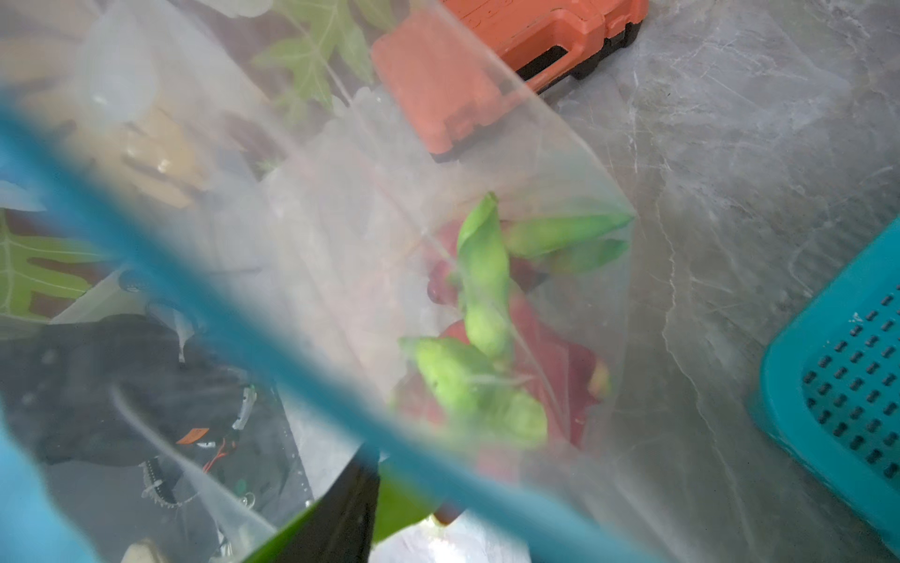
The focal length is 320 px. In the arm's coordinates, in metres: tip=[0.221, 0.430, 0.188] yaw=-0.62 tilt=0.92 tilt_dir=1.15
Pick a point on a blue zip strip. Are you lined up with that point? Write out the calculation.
Blue zip strip: pixel (564, 538)
Spot straight below the gripper: (506, 447)
Gap right in the image ≈ 0.029 m
Gap up in the image ≈ -0.011 m
Image right, in the arm's axes = (cos(yaw), sin(yaw)) = (cos(-0.62), sin(-0.62)) = (0.814, -0.581)
Image up, in the arm's axes = (-sin(yaw), cos(yaw)) = (0.581, 0.814)
Move = gap right × image right + gap up × image up = 0.029 × (0.814, -0.581) + (-0.011) × (0.581, 0.814) = (0.017, -0.026) m
New position = tip + move = (0.221, 0.430) + (0.017, -0.026) = (0.238, 0.404) m
Length of the move = √(0.017² + (-0.026)²) = 0.031 m
Lined up (within 0.02 m)? 0.031 ≥ 0.02, so no
